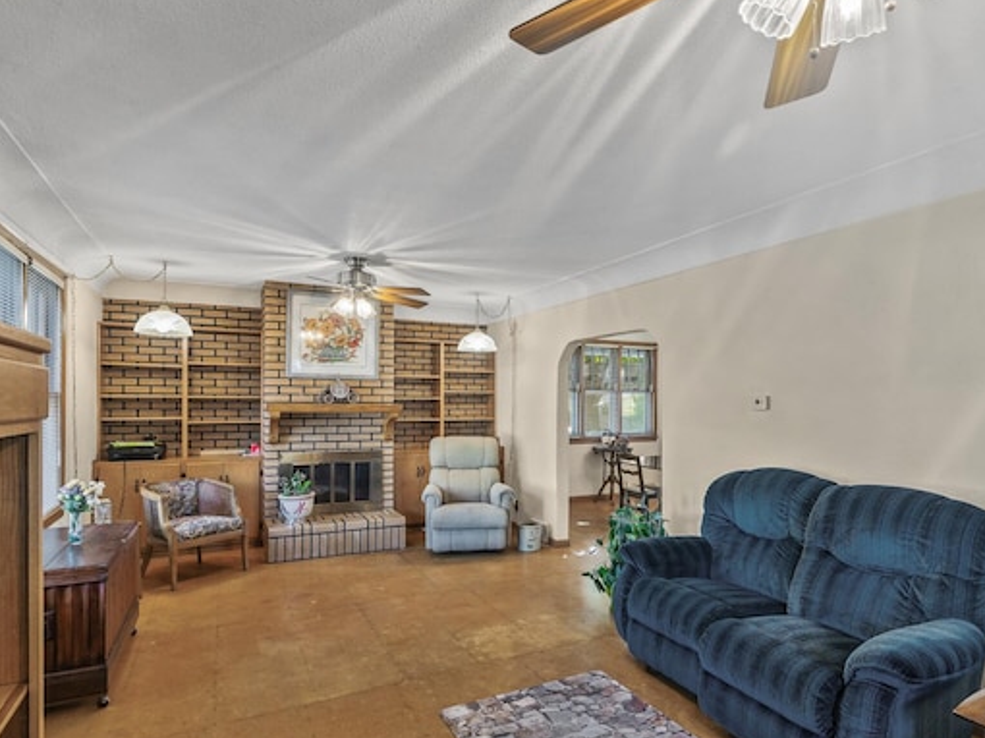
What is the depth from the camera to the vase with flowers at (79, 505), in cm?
306.5
